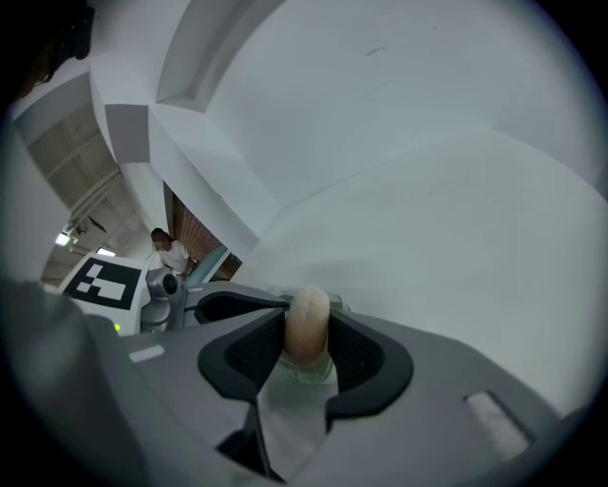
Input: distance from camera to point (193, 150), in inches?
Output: About 15.2 inches
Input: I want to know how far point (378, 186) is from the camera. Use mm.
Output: About 299 millimetres
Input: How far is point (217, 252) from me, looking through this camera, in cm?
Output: About 124.9 centimetres
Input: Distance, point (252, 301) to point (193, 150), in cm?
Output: About 56.5 centimetres
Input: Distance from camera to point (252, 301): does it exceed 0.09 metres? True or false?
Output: True
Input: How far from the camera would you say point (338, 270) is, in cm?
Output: About 20.6 centimetres
